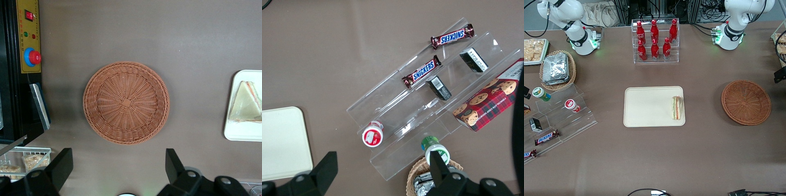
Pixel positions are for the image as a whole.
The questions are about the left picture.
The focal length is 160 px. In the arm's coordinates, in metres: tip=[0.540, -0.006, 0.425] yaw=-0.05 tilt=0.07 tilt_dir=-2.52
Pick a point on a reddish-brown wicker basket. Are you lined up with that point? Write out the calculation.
Reddish-brown wicker basket: pixel (126, 103)
Where the gripper would land: (134, 90)
Gap right in the image ≈ -0.030 m
Gap up in the image ≈ -0.046 m
Image right, in the arm's axes = (cos(yaw), sin(yaw)) = (cos(-0.05), sin(-0.05)) = (0.999, -0.050)
Image up, in the arm's axes = (-sin(yaw), cos(yaw)) = (0.050, 0.999)
Move = gap right × image right + gap up × image up = -0.030 × (0.999, -0.050) + (-0.046) × (0.050, 0.999) = (-0.032, -0.044) m
Target = tip + move = (0.540, -0.006) + (-0.032, -0.044) = (0.508, -0.050) m
Distance to move = √((-0.032)² + (-0.044)²) = 0.054 m
Lined up (within 0.02 m)? 0.054 ≥ 0.02, so no
